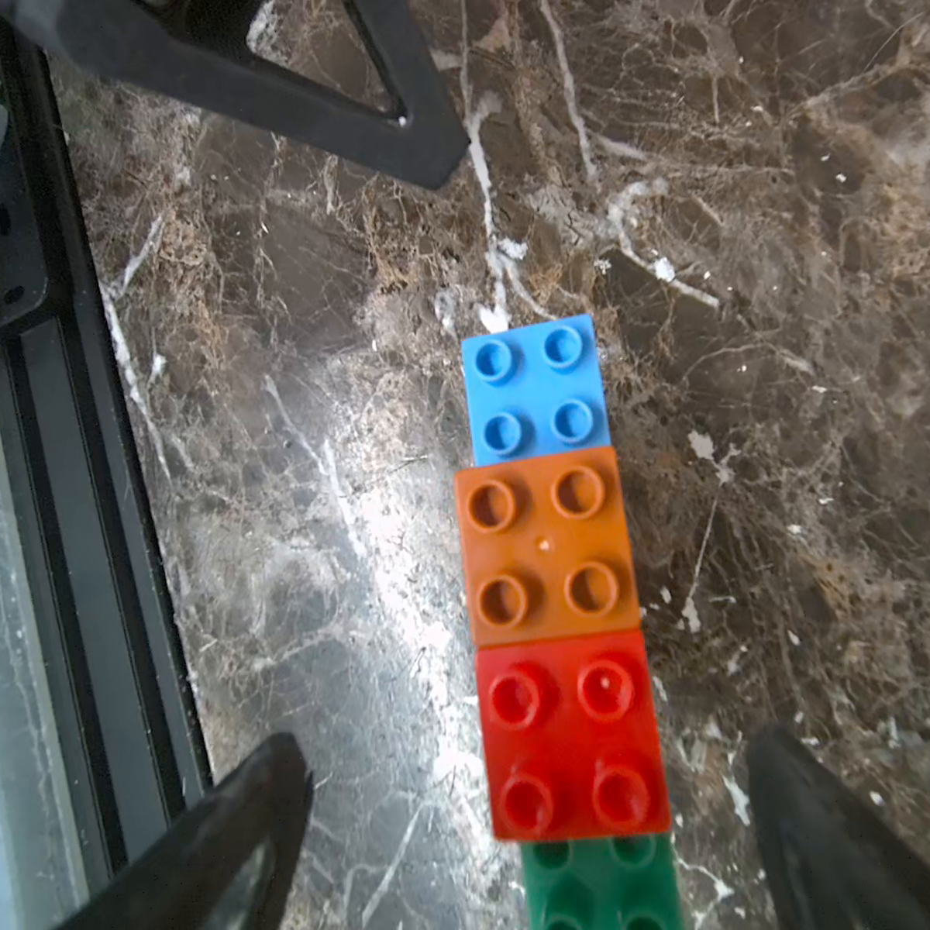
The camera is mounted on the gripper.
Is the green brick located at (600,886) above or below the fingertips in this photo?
Below

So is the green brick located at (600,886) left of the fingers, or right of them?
Right

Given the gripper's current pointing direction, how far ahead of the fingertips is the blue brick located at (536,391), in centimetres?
5.0 centimetres

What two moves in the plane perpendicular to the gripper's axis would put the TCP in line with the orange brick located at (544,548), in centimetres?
Right: 0.3 centimetres, up: 3.3 centimetres

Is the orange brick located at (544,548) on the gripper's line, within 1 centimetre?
No

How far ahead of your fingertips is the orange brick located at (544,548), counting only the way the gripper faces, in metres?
0.015 metres

